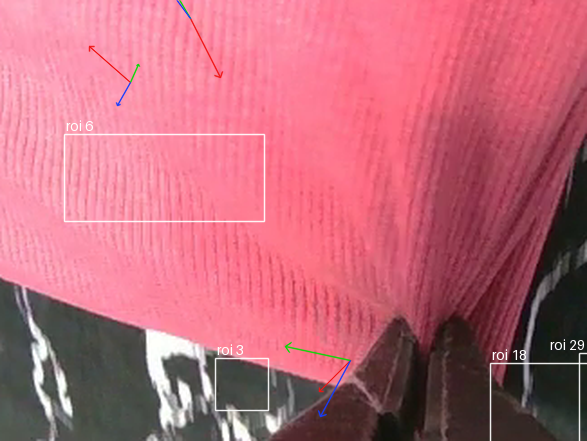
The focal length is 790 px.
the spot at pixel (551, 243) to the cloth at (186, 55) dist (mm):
70
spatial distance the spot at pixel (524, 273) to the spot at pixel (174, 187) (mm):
65
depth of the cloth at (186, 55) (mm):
137
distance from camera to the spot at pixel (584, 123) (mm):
116
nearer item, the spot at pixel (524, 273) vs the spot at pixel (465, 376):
spot at pixel (465, 376)
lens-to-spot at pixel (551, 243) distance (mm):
133
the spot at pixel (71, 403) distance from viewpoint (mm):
227
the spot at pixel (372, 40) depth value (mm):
120
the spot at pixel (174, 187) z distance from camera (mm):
150
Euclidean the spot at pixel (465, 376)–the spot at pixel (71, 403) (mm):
150
